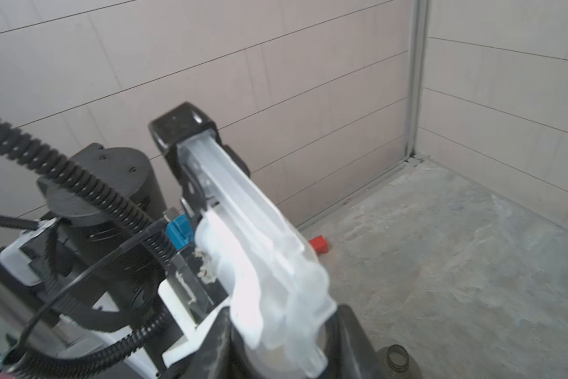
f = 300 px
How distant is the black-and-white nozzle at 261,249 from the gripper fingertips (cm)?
3.3 centimetres.

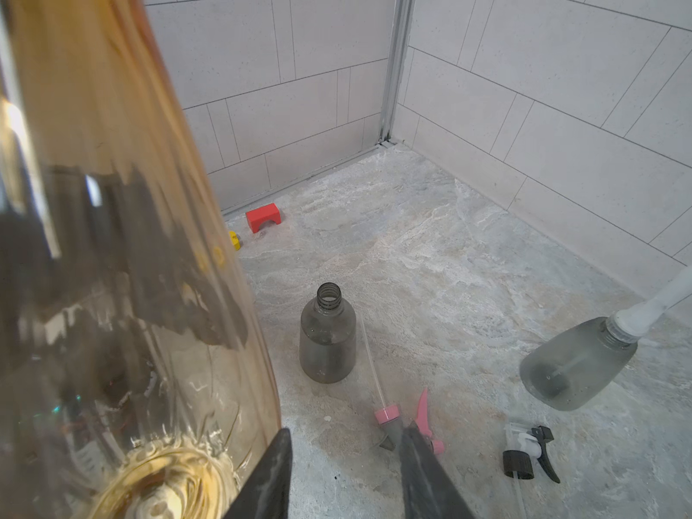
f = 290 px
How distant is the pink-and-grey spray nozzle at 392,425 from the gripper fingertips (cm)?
31.1 centimetres.

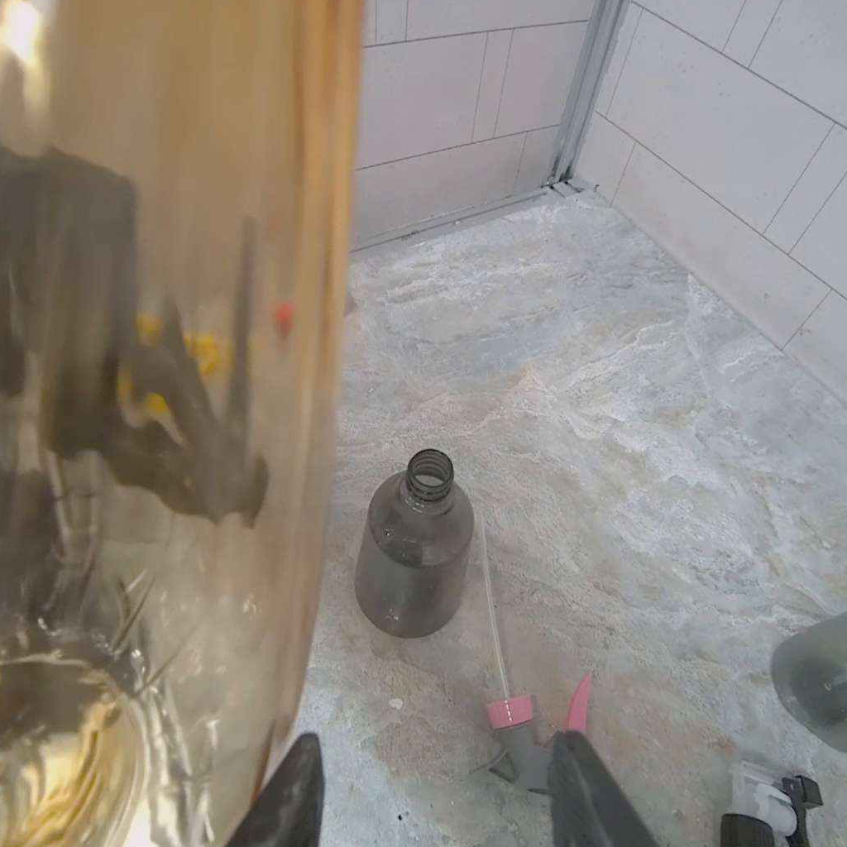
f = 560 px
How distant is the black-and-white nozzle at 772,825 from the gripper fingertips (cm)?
40.9 centimetres.

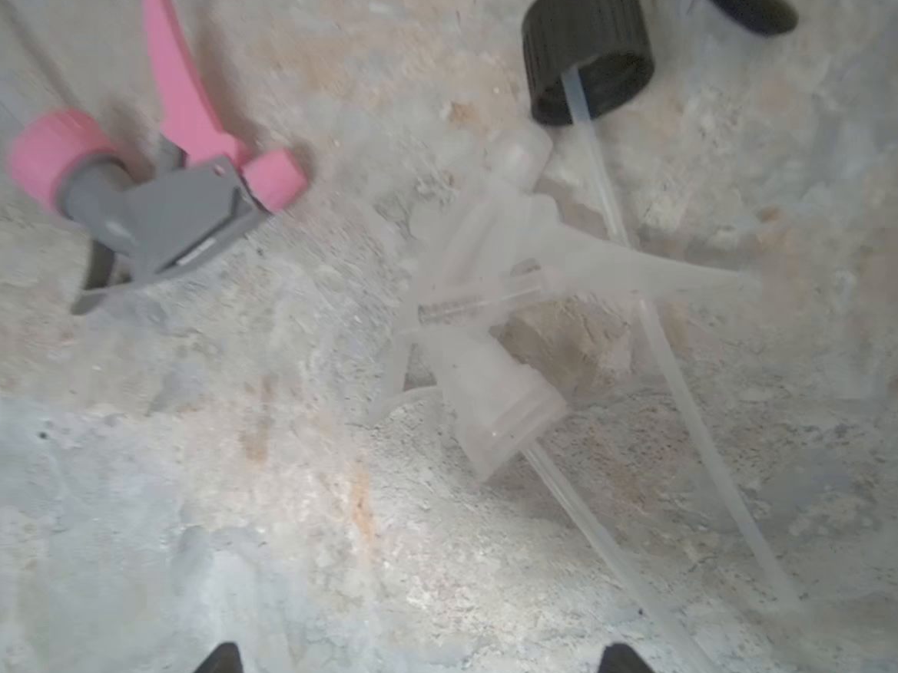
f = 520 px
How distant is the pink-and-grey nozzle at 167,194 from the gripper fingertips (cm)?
15.0 centimetres.

